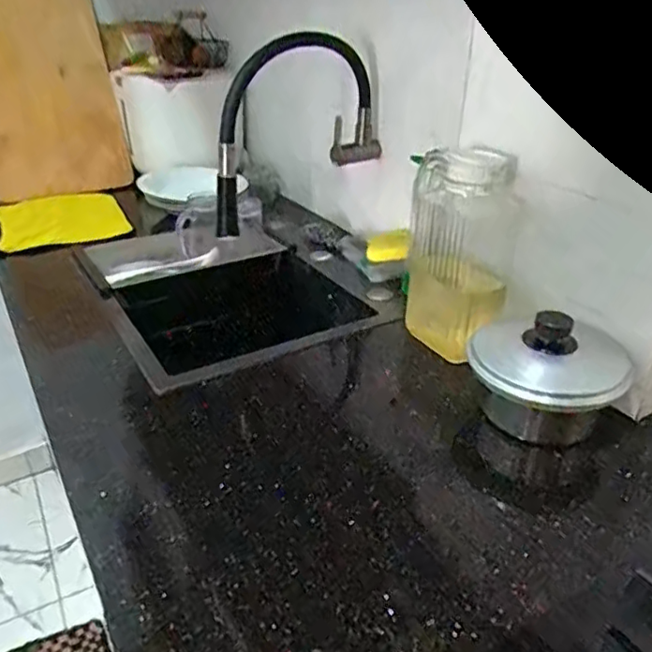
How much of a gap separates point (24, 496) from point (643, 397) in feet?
5.418

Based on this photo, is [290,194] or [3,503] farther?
[3,503]

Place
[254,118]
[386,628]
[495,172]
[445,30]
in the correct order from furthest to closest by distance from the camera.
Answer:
[254,118], [445,30], [495,172], [386,628]

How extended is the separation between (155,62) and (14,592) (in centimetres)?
126.8

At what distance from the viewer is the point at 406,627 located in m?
0.473

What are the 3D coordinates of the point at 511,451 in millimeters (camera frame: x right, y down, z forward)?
(211, 142, 686)

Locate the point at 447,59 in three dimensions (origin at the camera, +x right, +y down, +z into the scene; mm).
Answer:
(187, -411, 931)

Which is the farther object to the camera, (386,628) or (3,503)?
(3,503)

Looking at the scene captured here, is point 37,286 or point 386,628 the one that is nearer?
point 386,628

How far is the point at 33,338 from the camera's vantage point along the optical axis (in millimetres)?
1151

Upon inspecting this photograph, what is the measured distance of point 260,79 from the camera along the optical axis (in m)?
1.215

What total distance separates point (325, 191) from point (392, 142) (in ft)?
0.668

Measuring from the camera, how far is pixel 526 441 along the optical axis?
68.3 centimetres

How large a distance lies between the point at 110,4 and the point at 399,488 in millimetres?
1266

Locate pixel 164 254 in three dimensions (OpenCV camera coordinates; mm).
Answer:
(-323, -143, 1209)

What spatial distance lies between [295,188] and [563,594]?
0.998m

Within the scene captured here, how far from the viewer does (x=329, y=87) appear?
1177 mm

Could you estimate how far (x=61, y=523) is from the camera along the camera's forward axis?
1753 mm

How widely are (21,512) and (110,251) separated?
1003 mm

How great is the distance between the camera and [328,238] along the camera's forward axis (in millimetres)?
1107

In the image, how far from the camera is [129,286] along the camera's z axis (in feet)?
3.314

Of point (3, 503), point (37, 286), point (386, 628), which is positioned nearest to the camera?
point (386, 628)

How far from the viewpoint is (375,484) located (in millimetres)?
609
